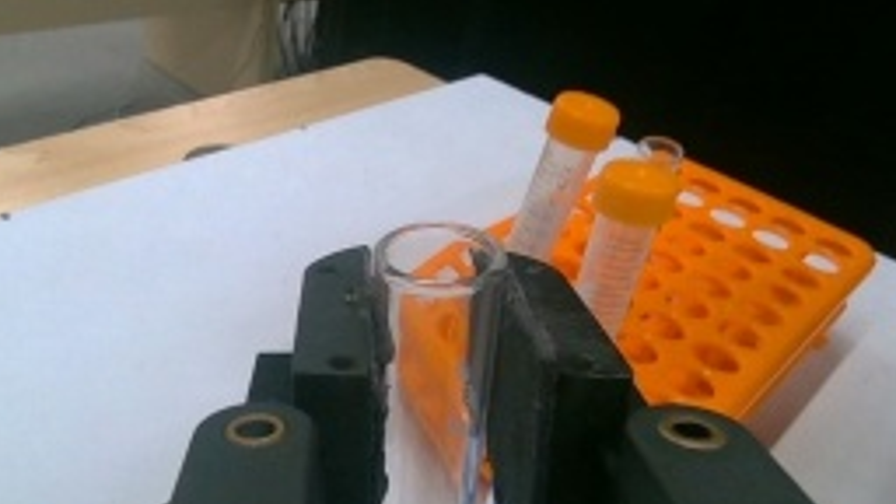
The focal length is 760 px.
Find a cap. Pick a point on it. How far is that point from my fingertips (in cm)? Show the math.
Where the fingertips would meet: at (418, 347), depth ~ 11.2 cm
Cap: at (582, 117), depth ~ 23.2 cm
Forward = object depth - fingertip depth = 23.2 - 11.2 = 12.0 cm
Right of the fingertips ~ 6.2 cm
Down from the fingertips ~ -6.3 cm
Total distance = sqrt(forward**2 + right**2 + down**2) = sqrt(12.0**2 + 6.2**2 + (-6.3)**2) = 14.9 cm
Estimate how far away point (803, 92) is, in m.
0.980
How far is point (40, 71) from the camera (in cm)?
206.1
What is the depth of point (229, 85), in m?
1.925
